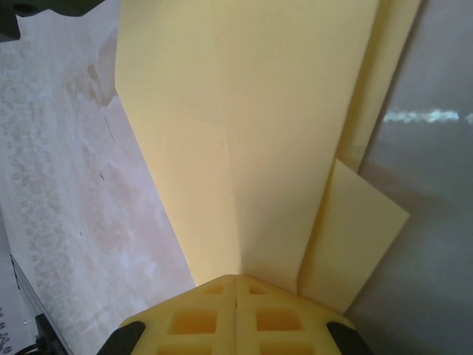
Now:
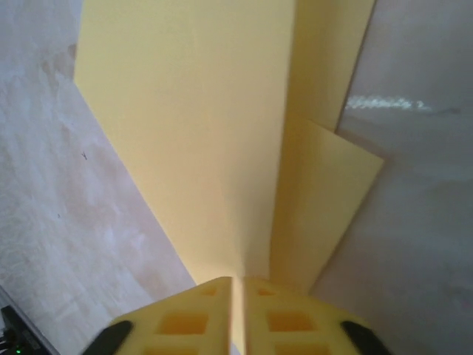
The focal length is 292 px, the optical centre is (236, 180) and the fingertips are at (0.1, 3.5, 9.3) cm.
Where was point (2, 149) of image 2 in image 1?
[36, 165]
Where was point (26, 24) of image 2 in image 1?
[53, 47]
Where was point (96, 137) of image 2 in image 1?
[111, 159]
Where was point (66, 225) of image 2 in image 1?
[87, 243]
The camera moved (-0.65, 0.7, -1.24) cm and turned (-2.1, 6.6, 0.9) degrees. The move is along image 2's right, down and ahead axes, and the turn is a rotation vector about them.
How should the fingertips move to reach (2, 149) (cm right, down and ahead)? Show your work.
In image 1: (36, 165)
Lens distortion: small
With the camera's turn undone = (36, 165) rotated by (2.1, -6.6, -0.9) degrees = (-19, 156)
Disparity in x = -19 − 2 = -21 px
Pixels from centre = -19 − 236 = -255 px
Depth = (focal length × move right − pixels from centre × move ahead) ÷ disparity = (292 × (-0.65) − (-255) × (-1.24)) ÷ (-21) = (-189.8 − 316.2) ÷ (-21) = -506 ÷ (-21) = 24.1 cm
Right of the camera ≈ -19.6 cm
Down from the camera ≈ -2.7 cm
Offset = (right, down, depth) − fingertips = (-19.6, -2.7, 24.1) − (0.1, 3.5, 9.3) = (-19.7, -6.2, 14.8) cm
Is that point where the fingertips would close? no
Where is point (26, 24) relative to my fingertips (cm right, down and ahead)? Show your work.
In image 1: (53, 47)
Lens distortion: small
With the camera's turn undone = (53, 47) rotated by (2.1, -6.6, -0.9) degrees = (-4, 25)
Disparity in x = -4 − 26 = -30 px
Pixels from centre = -4 − 236 = -240 px
Depth = (focal length × move right − pixels from centre × move ahead) ÷ disparity = (292 × (-0.65) − (-240) × (-1.24)) ÷ (-30) = (-189.8 − 297.6) ÷ (-30) = -487.4 ÷ (-30) = 16.2 cm
Right of the camera ≈ -11.8 cm
Down from the camera ≈ -8.7 cm
Offset = (right, down, depth) − fingertips = (-11.8, -8.7, 16.2) − (0.1, 3.5, 9.3) = (-11.9, -12.2, 6.9) cm
Is that point where the fingertips would close? no
